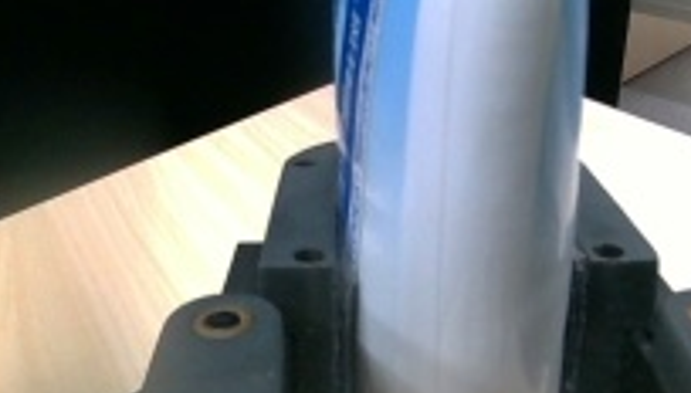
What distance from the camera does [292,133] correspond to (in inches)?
19.00

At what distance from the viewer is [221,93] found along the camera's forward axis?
89.6cm

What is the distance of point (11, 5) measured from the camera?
2.448ft

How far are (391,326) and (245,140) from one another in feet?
1.381

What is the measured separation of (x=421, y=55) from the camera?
0.211ft

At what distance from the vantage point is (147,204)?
43.5cm

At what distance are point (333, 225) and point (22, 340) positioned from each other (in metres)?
0.309

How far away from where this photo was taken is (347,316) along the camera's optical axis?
80 millimetres

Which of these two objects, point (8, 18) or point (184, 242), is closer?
point (184, 242)

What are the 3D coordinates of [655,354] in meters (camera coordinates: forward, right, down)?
(0.072, 0.030, 0.015)

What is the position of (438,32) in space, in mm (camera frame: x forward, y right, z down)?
(63, 8, -14)

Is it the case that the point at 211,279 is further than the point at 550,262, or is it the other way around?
the point at 211,279

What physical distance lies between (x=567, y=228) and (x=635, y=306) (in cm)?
1.4

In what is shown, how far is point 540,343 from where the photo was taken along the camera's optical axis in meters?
0.072

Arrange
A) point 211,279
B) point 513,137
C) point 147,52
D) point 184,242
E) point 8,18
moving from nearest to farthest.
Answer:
point 513,137 < point 211,279 < point 184,242 < point 8,18 < point 147,52

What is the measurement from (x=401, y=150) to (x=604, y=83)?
55.68 inches

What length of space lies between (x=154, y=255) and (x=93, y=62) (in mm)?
486

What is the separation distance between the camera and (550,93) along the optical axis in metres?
0.064

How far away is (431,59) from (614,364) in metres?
0.039

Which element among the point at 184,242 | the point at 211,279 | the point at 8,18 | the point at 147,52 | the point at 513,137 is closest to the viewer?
the point at 513,137

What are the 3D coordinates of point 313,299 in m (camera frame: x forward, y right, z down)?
(0.078, -0.003, 0.011)

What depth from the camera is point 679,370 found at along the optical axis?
0.067 metres
